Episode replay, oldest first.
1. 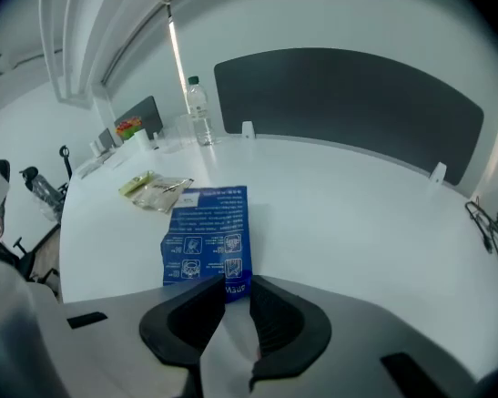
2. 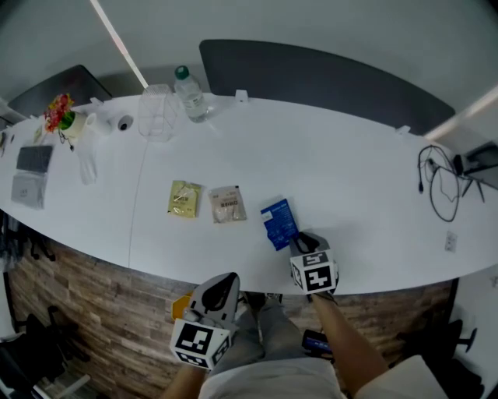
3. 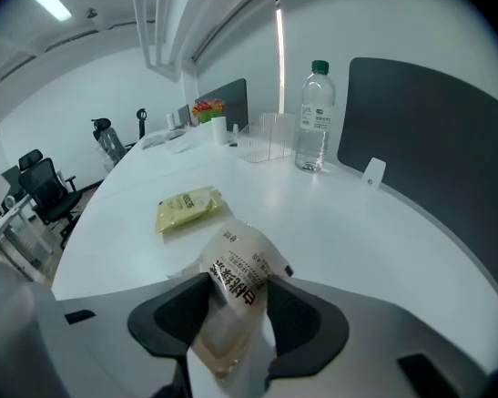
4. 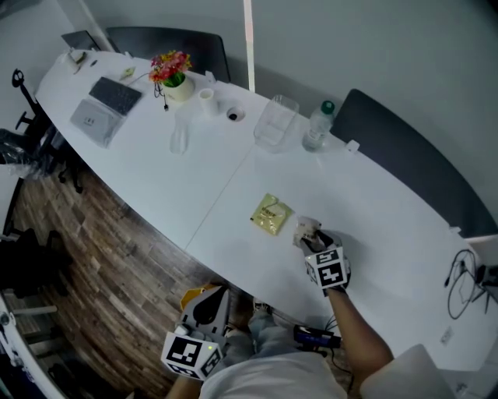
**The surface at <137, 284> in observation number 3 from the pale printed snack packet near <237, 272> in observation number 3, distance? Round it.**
approx. 10 cm

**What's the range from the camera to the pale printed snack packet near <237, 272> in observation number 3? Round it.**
approx. 9 cm

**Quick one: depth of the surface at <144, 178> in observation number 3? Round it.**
approx. 29 cm

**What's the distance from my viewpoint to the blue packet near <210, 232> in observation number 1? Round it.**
approx. 12 cm

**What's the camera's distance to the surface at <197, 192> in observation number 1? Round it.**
approx. 15 cm

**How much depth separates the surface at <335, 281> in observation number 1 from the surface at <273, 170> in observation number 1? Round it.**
approx. 15 cm

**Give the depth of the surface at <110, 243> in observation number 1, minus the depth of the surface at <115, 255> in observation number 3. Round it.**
3 cm

